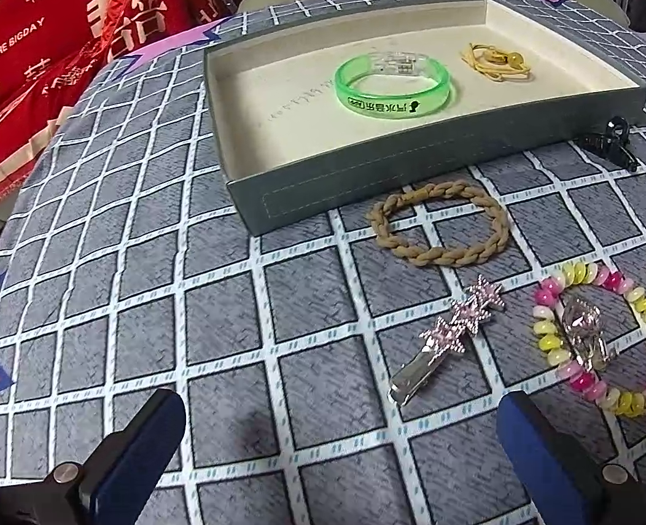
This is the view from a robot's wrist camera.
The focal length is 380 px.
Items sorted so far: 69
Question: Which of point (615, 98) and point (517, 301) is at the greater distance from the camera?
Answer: Point (615, 98)

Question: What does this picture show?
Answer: A robot gripper is over a table with a checked cloth, where hair accessories and bracelets lie in and around a shallow open box.

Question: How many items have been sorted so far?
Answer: 69 items

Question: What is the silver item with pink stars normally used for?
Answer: Holding hair in place

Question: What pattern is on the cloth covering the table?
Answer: A grid of pale lines

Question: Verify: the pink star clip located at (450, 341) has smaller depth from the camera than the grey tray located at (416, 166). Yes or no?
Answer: Yes

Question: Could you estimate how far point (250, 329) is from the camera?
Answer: Around 15.0 centimetres

